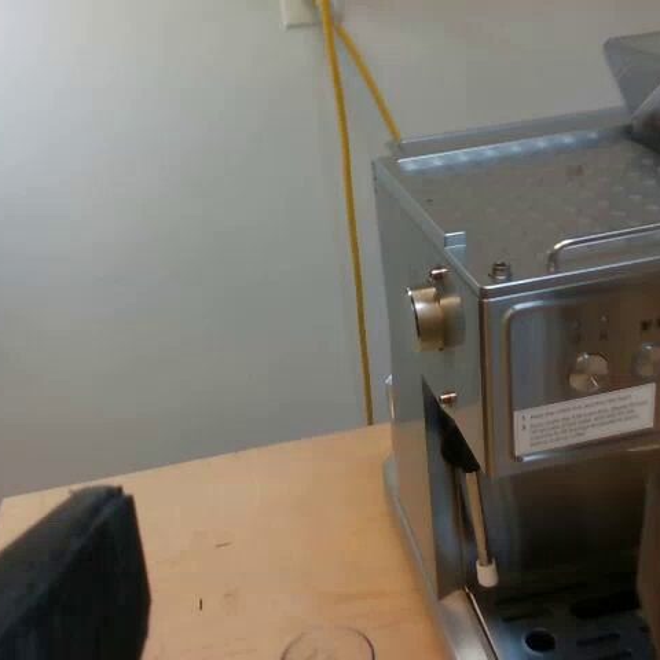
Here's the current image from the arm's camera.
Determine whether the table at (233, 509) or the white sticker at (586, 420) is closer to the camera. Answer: white sticker
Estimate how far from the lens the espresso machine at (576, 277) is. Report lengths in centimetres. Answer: 35.0
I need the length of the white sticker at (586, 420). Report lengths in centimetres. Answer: 6.9
